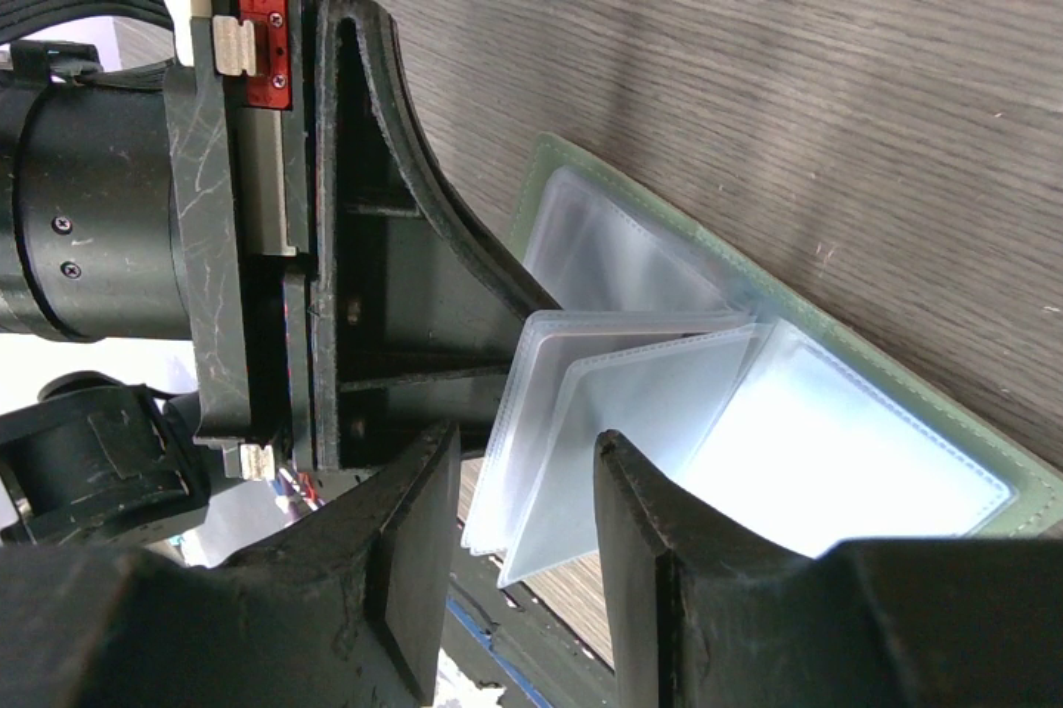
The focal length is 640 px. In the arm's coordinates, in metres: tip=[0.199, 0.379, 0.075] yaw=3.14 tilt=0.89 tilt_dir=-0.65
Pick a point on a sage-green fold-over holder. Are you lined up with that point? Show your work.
Sage-green fold-over holder: pixel (1043, 502)
Where the gripper would land if lowered straight down: (675, 364)
Gap right in the picture ≈ 0.092 m
Gap up in the picture ≈ -0.005 m
Picture right, in the arm's axes = (cos(yaw), sin(yaw)) = (cos(3.14), sin(3.14)) = (-1.000, 0.002)
Picture up, in the arm's axes = (-sin(yaw), cos(yaw)) = (-0.002, -1.000)
Move = gap right · picture right + gap up · picture up = 0.092 · (-1.000, 0.002) + (-0.005) · (-0.002, -1.000) = (-0.092, 0.005) m
New position = tip + move = (0.199, 0.379) + (-0.092, 0.005) = (0.107, 0.384) m
Distance to move = √((-0.092)² + 0.005²) = 0.092 m
Lined up (within 0.02 m)? 0.092 ≥ 0.02, so no
